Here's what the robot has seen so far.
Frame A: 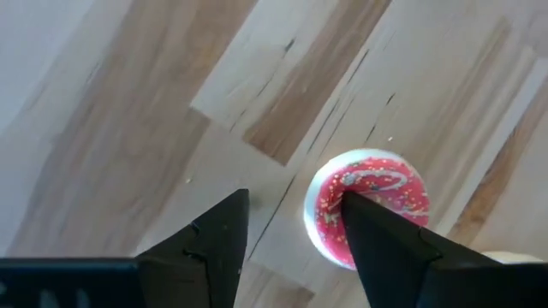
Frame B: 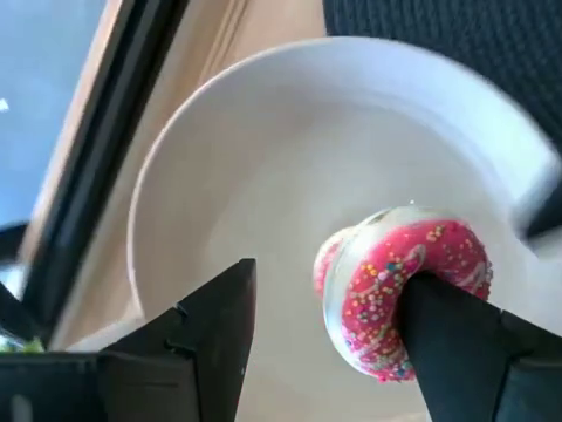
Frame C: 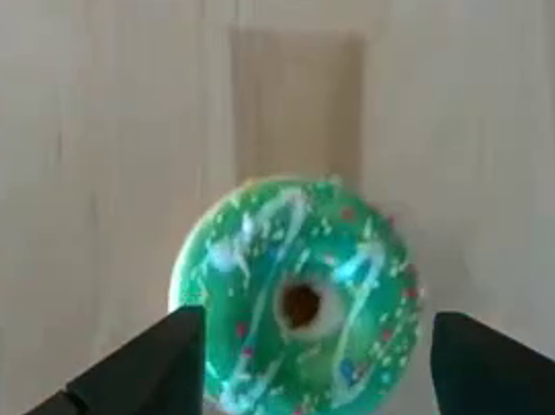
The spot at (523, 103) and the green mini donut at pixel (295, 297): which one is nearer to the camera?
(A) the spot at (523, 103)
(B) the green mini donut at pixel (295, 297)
B
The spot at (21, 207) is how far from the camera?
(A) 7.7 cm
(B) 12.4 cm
B
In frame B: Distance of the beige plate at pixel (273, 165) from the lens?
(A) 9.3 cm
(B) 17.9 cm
B
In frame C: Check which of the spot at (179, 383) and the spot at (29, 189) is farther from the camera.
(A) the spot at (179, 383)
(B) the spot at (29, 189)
B
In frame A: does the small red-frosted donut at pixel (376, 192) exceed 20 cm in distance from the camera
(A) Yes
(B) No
B
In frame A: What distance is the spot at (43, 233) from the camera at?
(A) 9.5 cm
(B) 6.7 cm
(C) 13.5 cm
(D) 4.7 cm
A
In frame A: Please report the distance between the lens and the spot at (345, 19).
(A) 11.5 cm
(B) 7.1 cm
A
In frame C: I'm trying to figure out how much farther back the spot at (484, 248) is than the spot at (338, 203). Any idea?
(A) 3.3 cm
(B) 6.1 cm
A
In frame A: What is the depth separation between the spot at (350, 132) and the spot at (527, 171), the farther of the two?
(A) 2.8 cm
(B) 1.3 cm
A
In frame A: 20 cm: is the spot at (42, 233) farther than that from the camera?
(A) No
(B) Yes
A
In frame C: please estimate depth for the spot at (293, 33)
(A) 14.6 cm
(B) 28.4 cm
A
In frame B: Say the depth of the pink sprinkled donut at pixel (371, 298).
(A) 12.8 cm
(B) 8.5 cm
B
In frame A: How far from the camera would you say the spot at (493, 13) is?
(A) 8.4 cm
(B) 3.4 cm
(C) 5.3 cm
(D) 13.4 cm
D
